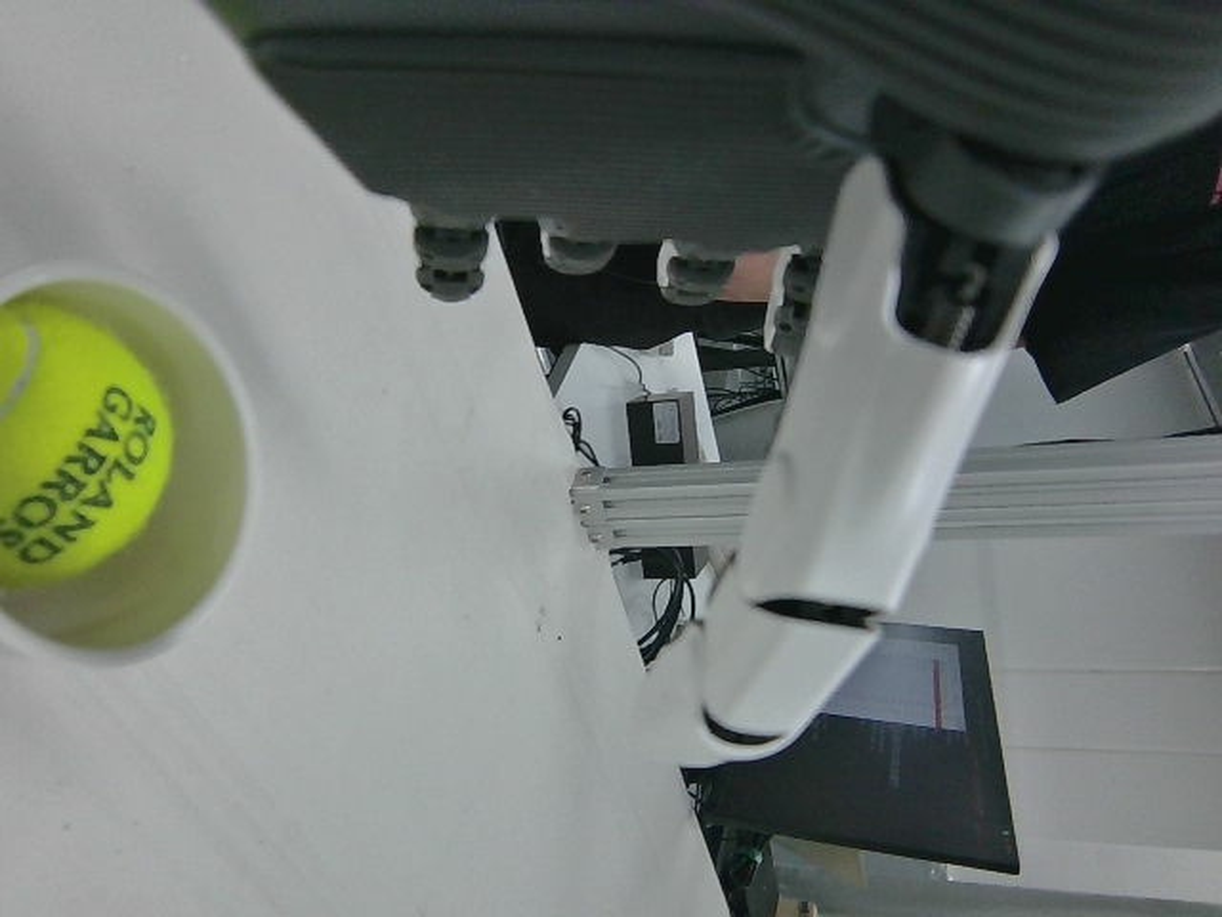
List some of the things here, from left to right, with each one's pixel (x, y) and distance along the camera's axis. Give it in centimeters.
- yellow tennis ball: [86, 432]; 20.4 cm
- white cup: [140, 600]; 23.3 cm
- black power supply box: [661, 426]; 103.7 cm
- black computer monitor: [905, 757]; 99.8 cm

